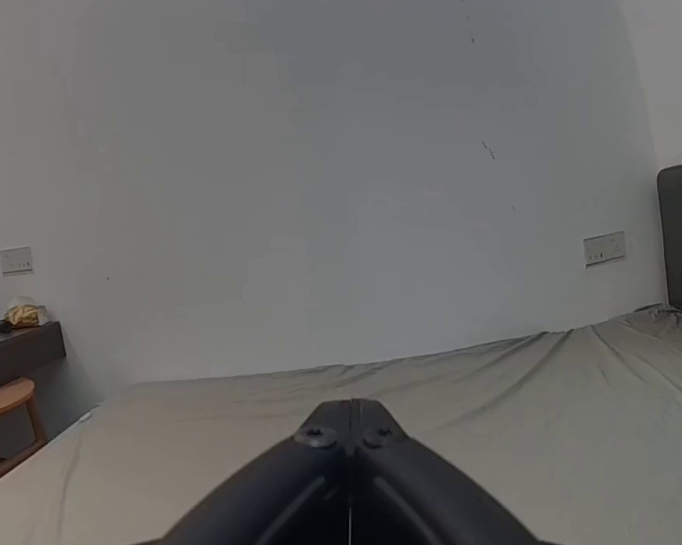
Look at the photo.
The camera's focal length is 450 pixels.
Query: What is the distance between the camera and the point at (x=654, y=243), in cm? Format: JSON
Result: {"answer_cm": 138.2}
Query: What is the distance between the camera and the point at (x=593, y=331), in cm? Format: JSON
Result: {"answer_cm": 133.0}
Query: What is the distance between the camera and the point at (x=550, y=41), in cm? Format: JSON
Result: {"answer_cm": 132.2}
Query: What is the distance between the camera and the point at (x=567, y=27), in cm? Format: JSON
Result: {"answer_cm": 131.3}
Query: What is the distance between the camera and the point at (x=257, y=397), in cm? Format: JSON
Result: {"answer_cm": 126.8}
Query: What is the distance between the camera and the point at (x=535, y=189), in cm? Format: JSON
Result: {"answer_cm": 138.1}
